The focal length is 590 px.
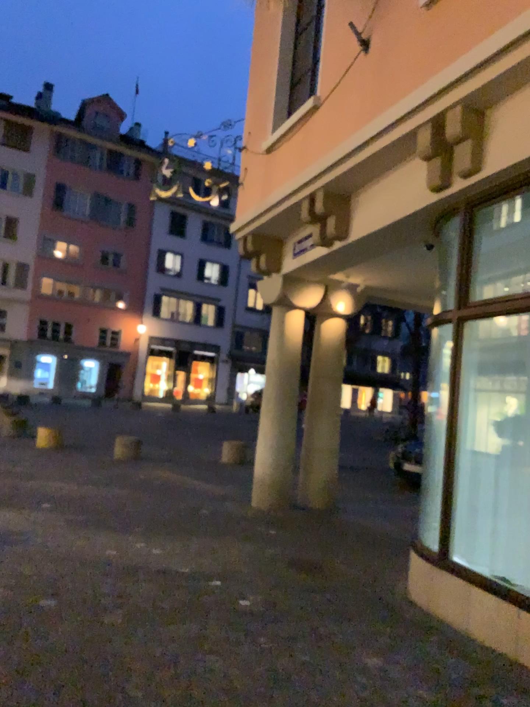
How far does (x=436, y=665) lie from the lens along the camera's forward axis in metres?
3.14

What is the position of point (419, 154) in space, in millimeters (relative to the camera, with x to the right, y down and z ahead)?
(1143, -1404, 4352)

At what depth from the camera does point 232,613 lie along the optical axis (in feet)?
11.8

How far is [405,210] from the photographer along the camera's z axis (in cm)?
477

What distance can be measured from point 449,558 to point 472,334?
155 cm

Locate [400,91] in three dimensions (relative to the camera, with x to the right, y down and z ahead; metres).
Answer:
(1.03, -1.93, 4.48)

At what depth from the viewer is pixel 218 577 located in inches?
168

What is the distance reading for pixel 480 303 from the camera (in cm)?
398

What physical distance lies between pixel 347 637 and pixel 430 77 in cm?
360

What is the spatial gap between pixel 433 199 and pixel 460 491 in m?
2.11

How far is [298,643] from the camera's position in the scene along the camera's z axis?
3.24 meters

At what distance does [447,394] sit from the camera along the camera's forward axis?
4.19 m

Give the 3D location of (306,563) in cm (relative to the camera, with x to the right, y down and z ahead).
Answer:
(35, 179, 487)

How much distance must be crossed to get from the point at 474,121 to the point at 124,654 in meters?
3.79

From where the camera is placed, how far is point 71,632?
3158 mm

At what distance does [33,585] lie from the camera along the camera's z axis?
378 cm
